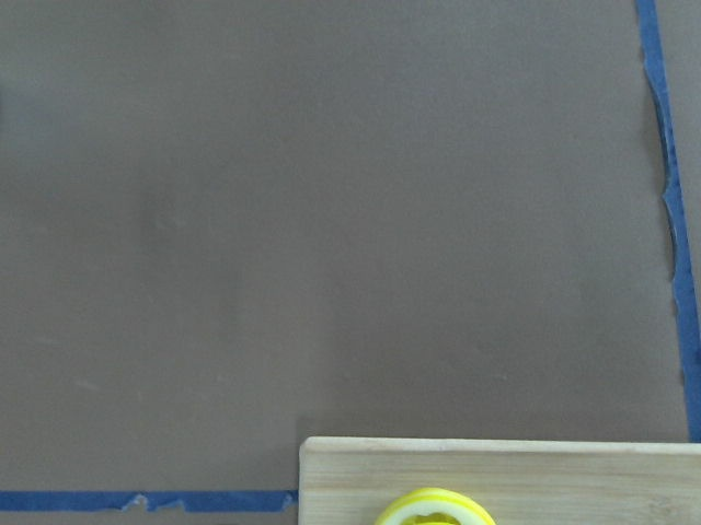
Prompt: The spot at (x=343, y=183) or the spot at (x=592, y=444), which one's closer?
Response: the spot at (x=592, y=444)

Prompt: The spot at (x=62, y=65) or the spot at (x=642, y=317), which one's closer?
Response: the spot at (x=642, y=317)

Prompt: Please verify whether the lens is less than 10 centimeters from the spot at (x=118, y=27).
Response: no

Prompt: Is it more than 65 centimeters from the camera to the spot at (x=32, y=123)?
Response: no

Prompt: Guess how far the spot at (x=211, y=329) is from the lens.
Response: approximately 26.6 centimeters

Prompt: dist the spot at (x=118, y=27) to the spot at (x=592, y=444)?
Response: approximately 33.8 centimeters

